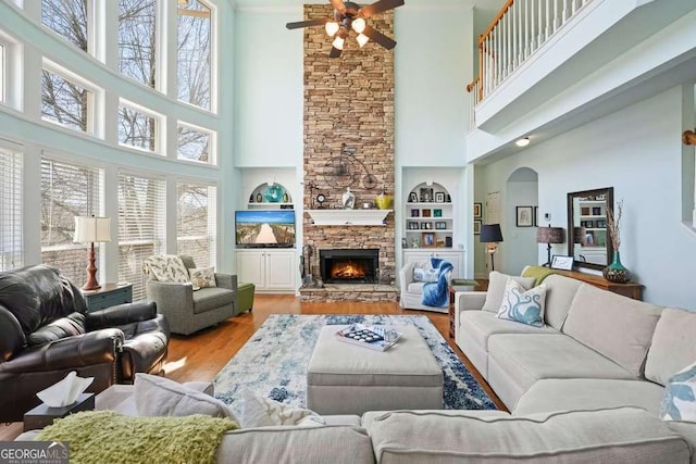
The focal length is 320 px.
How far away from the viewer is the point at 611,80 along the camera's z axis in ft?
9.00

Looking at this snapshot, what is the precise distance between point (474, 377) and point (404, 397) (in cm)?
113

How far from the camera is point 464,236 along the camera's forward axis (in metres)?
6.25

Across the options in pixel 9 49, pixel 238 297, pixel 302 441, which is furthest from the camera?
pixel 238 297

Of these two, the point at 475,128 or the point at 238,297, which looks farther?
the point at 475,128

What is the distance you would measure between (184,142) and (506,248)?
6680mm

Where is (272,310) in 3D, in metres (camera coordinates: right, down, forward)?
(-1.20, 1.24, 5.12)

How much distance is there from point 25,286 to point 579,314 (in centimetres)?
407

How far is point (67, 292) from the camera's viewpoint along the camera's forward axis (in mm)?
2715

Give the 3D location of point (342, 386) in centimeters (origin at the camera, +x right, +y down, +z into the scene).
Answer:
(-4, 97, 204)

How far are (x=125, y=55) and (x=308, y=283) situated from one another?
4.33 meters

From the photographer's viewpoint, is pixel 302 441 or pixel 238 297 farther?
pixel 238 297

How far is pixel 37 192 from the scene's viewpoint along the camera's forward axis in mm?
3021

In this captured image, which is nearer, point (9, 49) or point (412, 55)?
point (9, 49)

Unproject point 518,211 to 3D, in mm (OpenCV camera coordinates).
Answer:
(3661, -445, 6941)

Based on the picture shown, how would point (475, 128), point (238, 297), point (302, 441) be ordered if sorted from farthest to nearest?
1. point (475, 128)
2. point (238, 297)
3. point (302, 441)

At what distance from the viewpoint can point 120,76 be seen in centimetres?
402

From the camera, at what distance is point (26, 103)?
2906mm

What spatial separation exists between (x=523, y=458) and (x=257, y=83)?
6.80m

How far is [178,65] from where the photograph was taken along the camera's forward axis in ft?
17.2

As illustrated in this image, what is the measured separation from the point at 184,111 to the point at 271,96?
5.63 feet

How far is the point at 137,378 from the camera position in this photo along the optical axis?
1082 mm

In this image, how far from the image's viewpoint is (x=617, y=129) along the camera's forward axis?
392cm
